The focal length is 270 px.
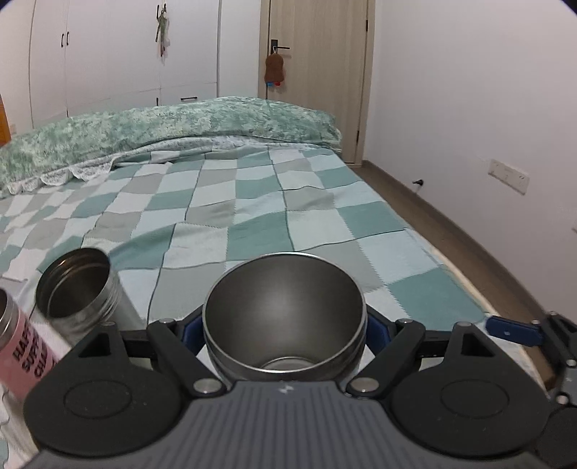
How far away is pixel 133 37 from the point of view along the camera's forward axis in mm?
1297

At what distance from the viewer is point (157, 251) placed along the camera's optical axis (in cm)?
38.8

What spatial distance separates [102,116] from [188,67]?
104.3 cm

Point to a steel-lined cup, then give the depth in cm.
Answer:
[285,307], 15.7 cm

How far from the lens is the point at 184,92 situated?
166.2cm

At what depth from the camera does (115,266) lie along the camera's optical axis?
1.144 feet

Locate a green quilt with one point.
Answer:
(162, 126)

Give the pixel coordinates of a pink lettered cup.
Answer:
[22, 346]

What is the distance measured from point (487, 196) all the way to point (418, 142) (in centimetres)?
66.1

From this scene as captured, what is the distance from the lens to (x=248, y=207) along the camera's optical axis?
502mm

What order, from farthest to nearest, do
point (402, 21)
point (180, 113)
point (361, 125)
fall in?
1. point (361, 125)
2. point (402, 21)
3. point (180, 113)

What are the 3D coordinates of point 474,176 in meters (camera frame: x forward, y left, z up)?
(1.157, -0.989, 0.342)

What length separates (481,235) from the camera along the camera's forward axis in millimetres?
1160

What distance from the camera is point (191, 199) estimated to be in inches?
21.42

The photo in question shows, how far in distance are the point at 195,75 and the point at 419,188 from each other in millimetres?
1774

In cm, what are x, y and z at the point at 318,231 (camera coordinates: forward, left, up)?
(42.9, -4.7, 1.5)

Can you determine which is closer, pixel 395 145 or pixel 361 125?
pixel 395 145

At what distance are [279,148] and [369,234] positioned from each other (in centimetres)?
51.7

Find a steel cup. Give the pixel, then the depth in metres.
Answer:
[78,285], 0.151 metres

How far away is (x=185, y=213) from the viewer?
49.5 centimetres
